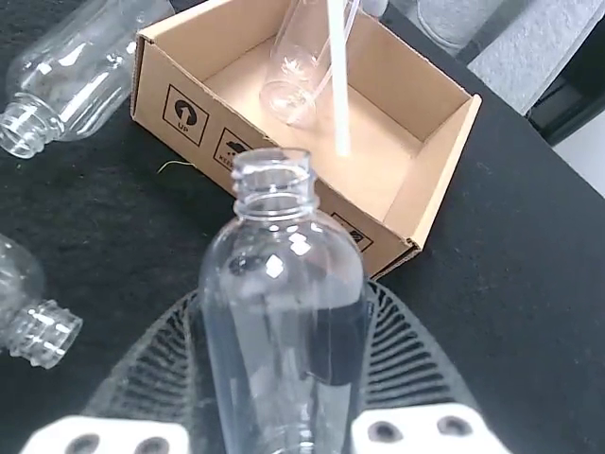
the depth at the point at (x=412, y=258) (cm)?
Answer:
~25.1 centimetres
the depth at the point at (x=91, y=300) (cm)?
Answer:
~17.1 centimetres
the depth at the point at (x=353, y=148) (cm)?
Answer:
~27.0 centimetres
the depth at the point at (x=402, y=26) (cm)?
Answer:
~35.0 centimetres
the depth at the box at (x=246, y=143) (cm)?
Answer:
~18.5 centimetres
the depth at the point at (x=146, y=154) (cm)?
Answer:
~21.1 centimetres
